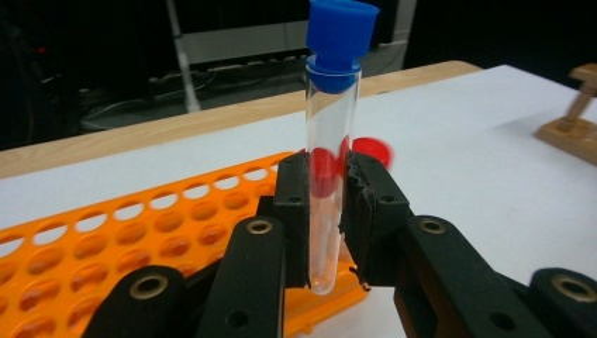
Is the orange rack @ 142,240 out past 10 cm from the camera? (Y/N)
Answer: Y
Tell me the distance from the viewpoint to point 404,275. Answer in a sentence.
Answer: The camera is 7.4 cm from point 404,275.
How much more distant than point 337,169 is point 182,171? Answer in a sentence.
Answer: Point 182,171 is 22.7 cm farther back.
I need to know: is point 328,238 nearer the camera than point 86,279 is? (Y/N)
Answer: Y
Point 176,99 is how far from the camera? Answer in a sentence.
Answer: The camera is 177.2 cm from point 176,99.
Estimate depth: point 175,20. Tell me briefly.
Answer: Maybe 138.9 cm.
